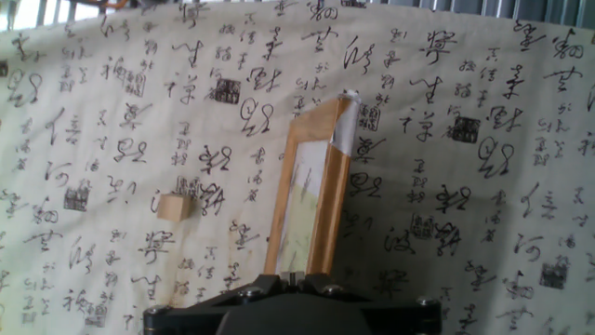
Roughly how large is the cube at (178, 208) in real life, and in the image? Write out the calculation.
Real span: about 3.9 cm
Endpoints: (158, 205), (190, 210)
Apparent span = sqrt((190 - 158)^2 + (210 - 205)^2) = 32 px
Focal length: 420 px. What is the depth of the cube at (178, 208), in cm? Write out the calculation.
Distance = focal length * real span / apparent span = 420 * 3.9 / 32 = 51.2 cm
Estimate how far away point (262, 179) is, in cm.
54.1
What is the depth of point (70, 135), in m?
0.550
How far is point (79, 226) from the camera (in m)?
0.546
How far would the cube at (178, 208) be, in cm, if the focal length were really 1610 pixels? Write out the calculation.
Distance = focal length * real span / apparent span = 1610 * 3.9 / 32 = 196.2 cm
